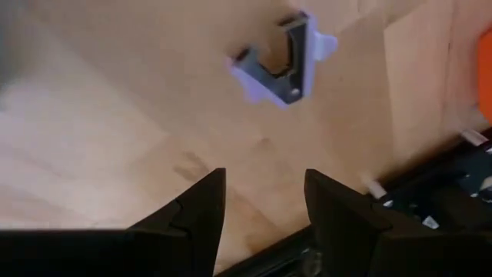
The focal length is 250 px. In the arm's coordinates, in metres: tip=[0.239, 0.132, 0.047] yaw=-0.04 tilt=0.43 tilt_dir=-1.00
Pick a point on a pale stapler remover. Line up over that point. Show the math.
Pale stapler remover: pixel (297, 61)
Spot straight below the gripper: (237, 106)
Error right in the image ≈ 0.028 m
Error up in the image ≈ 0.032 m
Image right, in the arm's axes = (cos(yaw), sin(yaw)) = (cos(-0.04), sin(-0.04)) = (0.999, -0.040)
Image up, in the arm's axes = (-sin(yaw), cos(yaw)) = (0.040, 0.999)
Move = error right × image right + error up × image up = 0.028 × (0.999, -0.040) + 0.032 × (0.040, 0.999) = (0.029, 0.031) m
New position = tip + move = (0.239, 0.132) + (0.029, 0.031) = (0.268, 0.163) m
Distance to move = √(0.029² + 0.031²) = 0.042 m
Lined up before the move (within 0.02 m)? 0.042 ≥ 0.02, so no
